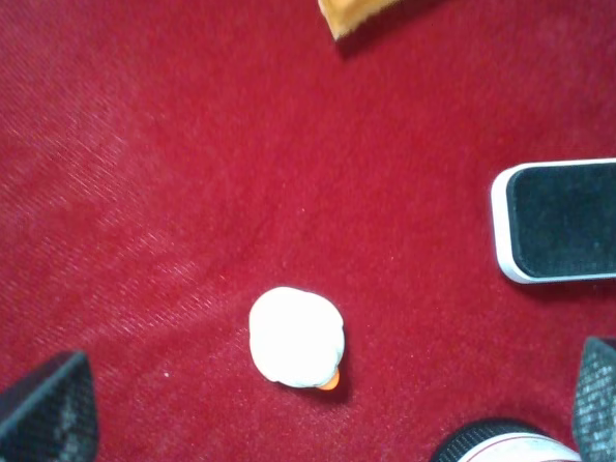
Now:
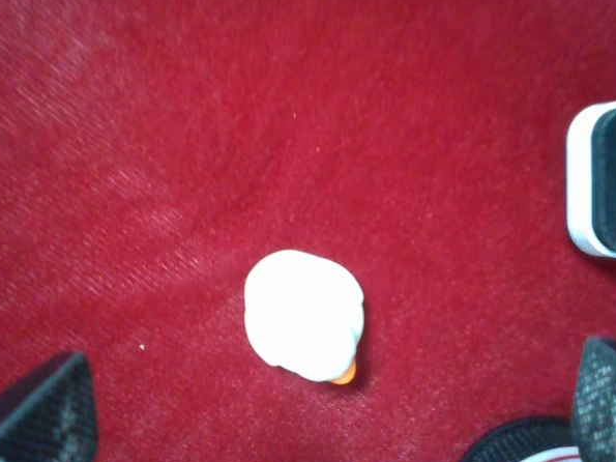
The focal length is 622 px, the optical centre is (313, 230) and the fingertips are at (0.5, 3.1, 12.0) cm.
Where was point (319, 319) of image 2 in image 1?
[308, 336]
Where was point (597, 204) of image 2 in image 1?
[514, 239]
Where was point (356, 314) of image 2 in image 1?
[338, 335]
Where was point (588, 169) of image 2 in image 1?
[505, 214]
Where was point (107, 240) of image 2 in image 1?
[138, 289]
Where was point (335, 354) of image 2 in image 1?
[322, 362]
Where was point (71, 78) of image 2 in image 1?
[112, 164]
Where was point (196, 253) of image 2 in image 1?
[209, 296]
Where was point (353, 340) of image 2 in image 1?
[336, 354]
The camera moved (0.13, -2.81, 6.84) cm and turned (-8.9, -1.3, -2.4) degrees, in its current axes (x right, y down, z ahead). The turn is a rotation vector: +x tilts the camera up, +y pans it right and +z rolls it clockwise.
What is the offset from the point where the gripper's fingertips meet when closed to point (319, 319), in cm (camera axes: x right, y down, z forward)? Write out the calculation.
Same point in image 1: (308, 336)
Lens distortion: small
Corrected for the turn = (308, 336) rotated by (8.9, 1.3, 2.4) degrees = (320, 238)
Shift in y = 238 - 319 = -81 px
Pixels from centre = 238 - 230 = 8 px
Depth = (focal length * move down - pixels from centre * move ahead) / shift = (622 * (-2.81) - 8 * 6.84) / (-81) = (-1747.82 - 54.72) / (-81) = -1802.54 / (-81) = 22.3 cm
Right of the camera = (x - centre x) * depth / focal length = (319 - 313) * 22.3 / 622 = 0.2 cm
Down from the camera = (y - centre y) * depth / focal length = (319 - 230) * 22.3 / 622 = 3.2 cm
Offset = (right, down, depth) - fingertips = (0.2, 3.2, 22.3) - (0.5, 3.1, 12.0) = (-0.3, 0.1, 10.3) cm
Is that point where the fingertips would close? no
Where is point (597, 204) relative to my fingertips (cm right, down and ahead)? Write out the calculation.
Same point in image 1: (514, 239)
Lens distortion: small
Corrected for the turn = (514, 239) rotated by (8.9, 1.3, 2.4) degrees = (533, 150)
Shift in x = 533 - 597 = -64 px
Pixels from centre = 533 - 313 = 220 px
Depth = (focal length * move right - pixels from centre * move ahead) / shift = (622 * 0.13 - 220 * 6.84) / (-64) = (80.86 - 1504.8) / (-64) = -1423.94 / (-64) = 22.2 cm
Right of the camera = (x - centre x) * depth / focal length = (597 - 313) * 22.2 / 622 = 10.1 cm
Down from the camera = (y - centre y) * depth / focal length = (204 - 230) * 22.2 / 622 = -0.9 cm
Offset = (right, down, depth) - fingertips = (10.1, -0.9, 22.2) - (0.5, 3.1, 12.0) = (9.6, -4.0, 10.2) cm
Is that point where the fingertips would close? no
